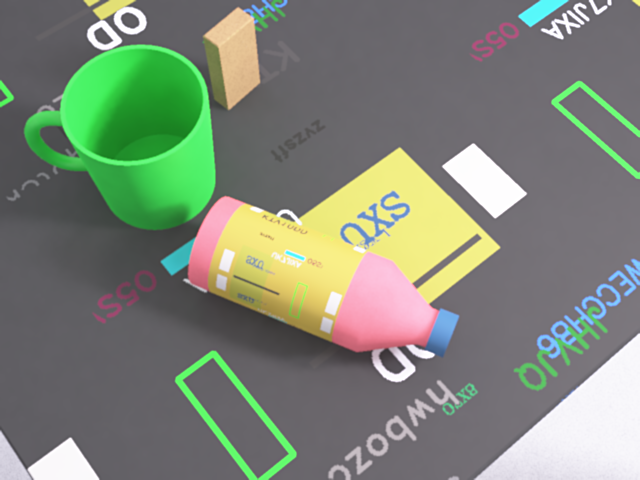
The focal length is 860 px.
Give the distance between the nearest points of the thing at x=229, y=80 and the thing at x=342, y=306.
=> 4.1 in
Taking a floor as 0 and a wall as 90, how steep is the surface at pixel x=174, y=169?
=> 87 degrees
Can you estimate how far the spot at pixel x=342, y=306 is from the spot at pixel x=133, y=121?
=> 9.1 in
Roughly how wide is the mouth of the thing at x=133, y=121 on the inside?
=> 3.6 in
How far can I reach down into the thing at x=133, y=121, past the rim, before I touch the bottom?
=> 3.9 in
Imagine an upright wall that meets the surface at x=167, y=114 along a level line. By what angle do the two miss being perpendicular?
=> 87 degrees
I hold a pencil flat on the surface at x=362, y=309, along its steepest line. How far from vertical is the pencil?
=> 59 degrees
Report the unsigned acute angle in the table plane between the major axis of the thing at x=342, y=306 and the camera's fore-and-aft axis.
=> 67 degrees
